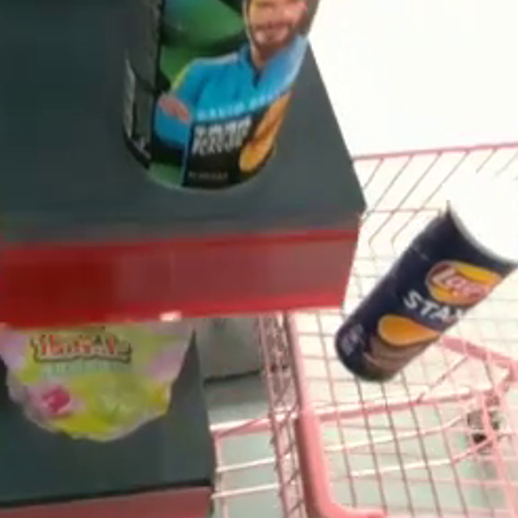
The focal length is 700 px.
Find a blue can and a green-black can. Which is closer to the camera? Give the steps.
Blue can: at (422, 293), depth ≈ 50.6 cm
Green-black can: at (238, 26), depth ≈ 20.9 cm
Compare the depths: 20.9 < 50.6
Closer to the camera: green-black can
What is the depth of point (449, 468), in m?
1.164
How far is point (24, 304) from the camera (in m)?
0.278
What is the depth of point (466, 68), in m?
2.012
